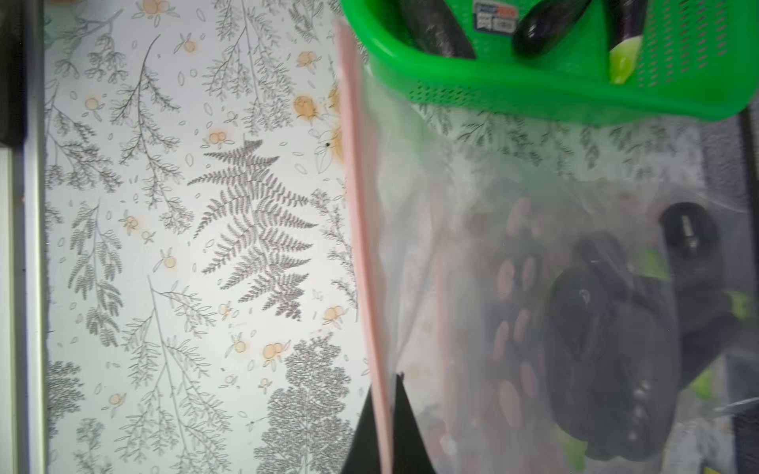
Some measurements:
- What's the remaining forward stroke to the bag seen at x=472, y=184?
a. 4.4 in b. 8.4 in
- b.
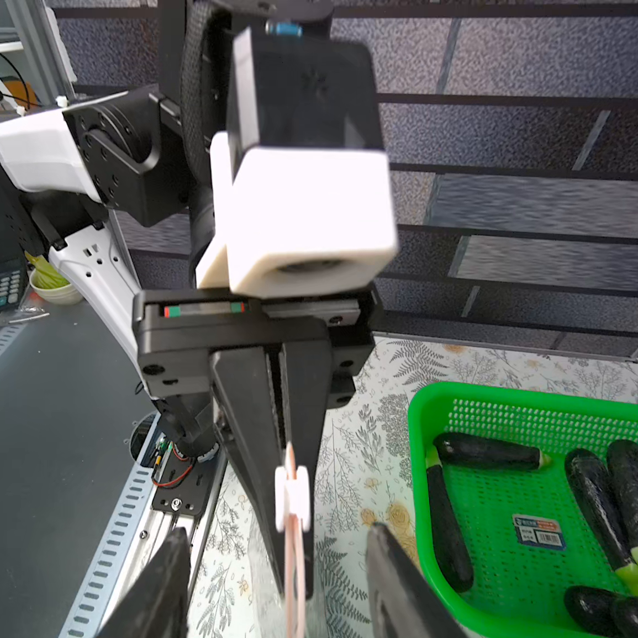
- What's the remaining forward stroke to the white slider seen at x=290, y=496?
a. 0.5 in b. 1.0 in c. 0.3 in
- b.
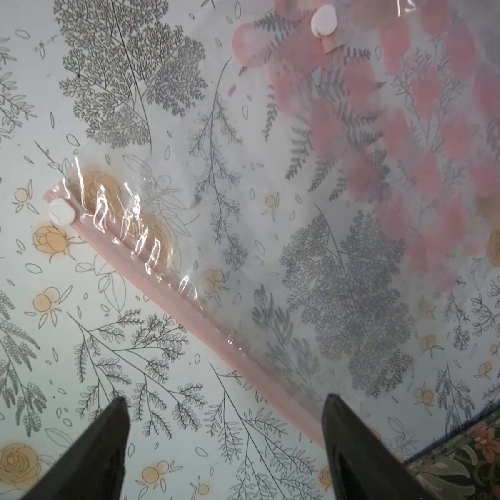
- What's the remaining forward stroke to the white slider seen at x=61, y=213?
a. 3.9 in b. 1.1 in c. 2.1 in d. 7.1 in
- a.
